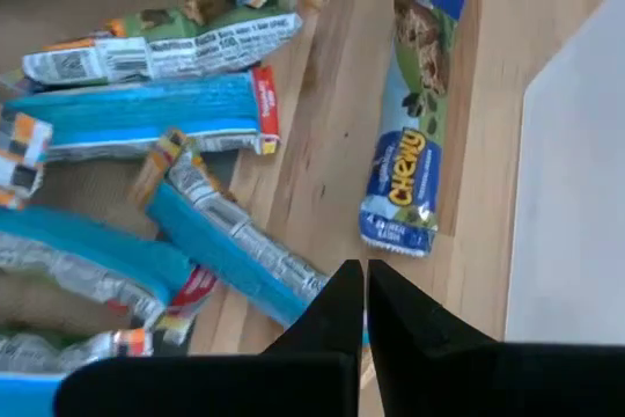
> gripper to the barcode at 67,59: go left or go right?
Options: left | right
left
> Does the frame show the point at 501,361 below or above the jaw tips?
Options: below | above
below
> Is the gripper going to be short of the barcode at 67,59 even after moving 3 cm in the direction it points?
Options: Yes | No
Yes
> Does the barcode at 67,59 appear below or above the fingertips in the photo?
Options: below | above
above
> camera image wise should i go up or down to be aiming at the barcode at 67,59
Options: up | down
up
